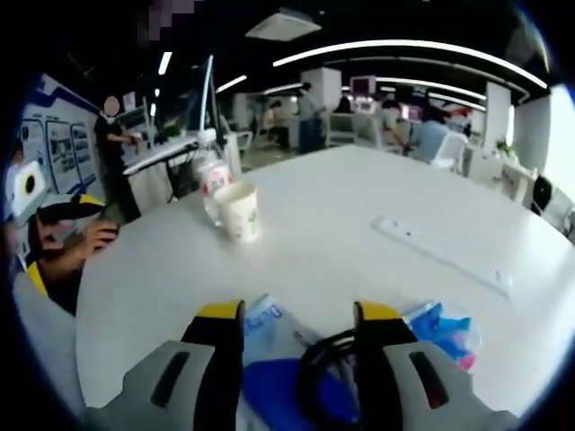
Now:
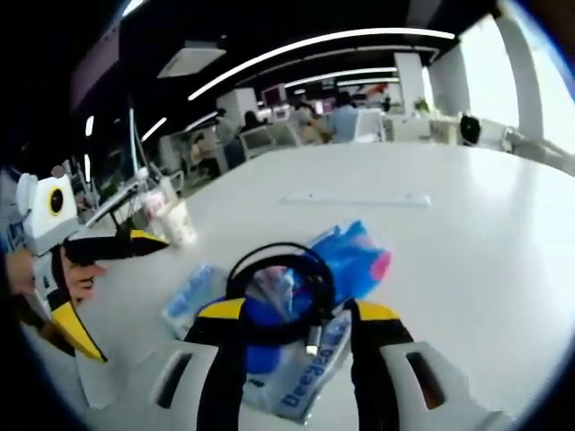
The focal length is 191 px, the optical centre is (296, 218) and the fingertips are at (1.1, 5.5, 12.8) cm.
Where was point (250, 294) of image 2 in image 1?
[329, 371]
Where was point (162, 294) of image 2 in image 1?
[200, 298]
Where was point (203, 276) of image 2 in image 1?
[266, 316]
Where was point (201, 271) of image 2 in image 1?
[265, 310]
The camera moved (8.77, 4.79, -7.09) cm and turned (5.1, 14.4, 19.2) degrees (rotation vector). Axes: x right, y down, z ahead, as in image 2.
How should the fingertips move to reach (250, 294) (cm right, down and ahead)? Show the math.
In image 1: (329, 371)
Lens distortion: too large to triangulate
Depth ≈ 19.4 cm
Right of the camera ≈ -5.1 cm
Down from the camera ≈ 8.4 cm
From the fingertips = (right, down, depth) − fingertips = (-5.1, 8.4, 19.4) − (1.1, 5.5, 12.8) = (-6.2, 2.9, 6.6) cm
Is that point where the fingertips would close? no
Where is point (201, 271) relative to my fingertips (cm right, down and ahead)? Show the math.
In image 1: (265, 310)
Lens distortion: significant, but it mostly cancels in the depth
Without the rotation = (265, 310) rotated by (-5.1, -14.4, -19.2) degrees = (250, 352)
Parallax in y = 352 − 271 = 81 px
Pixels from centre = 352 − 218 = 134 px
Depth = (focal length × move down − pixels from centre × move ahead) ÷ parallax = (191 × 4.79 − 134 × (-7.09)) ÷ 81 = (914.89 − (-950.06)) ÷ 81 = 1864.95 ÷ 81 = 23.0 cm
Right of the camera ≈ -12.9 cm
Down from the camera ≈ 7.2 cm
From the fingertips = (right, down, depth) − fingertips = (-12.9, 7.2, 23.0) − (1.1, 5.5, 12.8) = (-14.0, 1.7, 10.2) cm
Is that point where the fingertips would close? no
